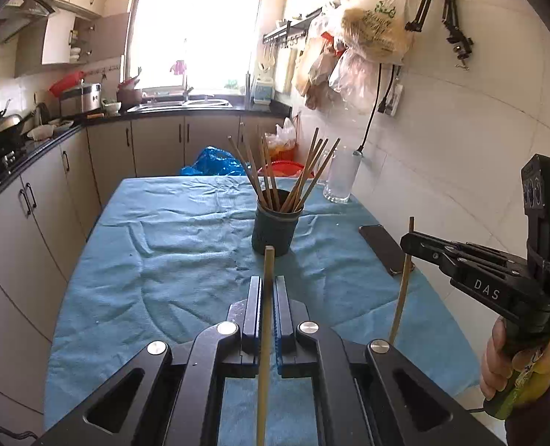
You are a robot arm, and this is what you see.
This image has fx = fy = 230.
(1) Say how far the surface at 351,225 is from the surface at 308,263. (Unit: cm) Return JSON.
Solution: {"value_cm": 20.0}
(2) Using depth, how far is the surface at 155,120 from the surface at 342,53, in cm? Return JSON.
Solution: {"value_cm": 116.2}
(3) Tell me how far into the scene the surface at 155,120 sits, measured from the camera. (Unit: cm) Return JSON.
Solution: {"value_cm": 121.3}
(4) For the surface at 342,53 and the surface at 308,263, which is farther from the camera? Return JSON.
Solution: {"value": "surface at 342,53"}
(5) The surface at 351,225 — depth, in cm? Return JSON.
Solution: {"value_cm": 55.8}
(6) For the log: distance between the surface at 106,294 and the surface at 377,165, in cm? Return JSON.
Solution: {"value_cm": 85.6}
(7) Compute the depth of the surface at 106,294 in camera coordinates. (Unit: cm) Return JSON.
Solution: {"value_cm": 27.4}
